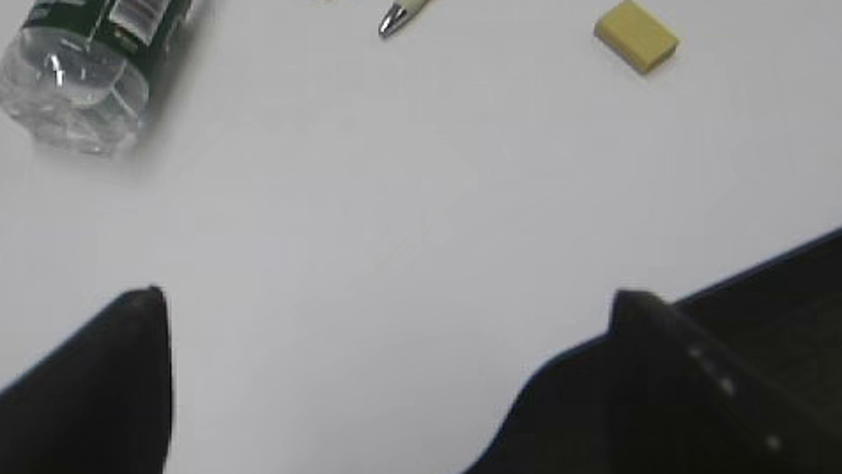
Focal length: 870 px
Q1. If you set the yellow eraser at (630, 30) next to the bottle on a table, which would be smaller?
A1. The yellow eraser.

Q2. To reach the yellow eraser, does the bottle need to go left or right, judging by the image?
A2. Right.

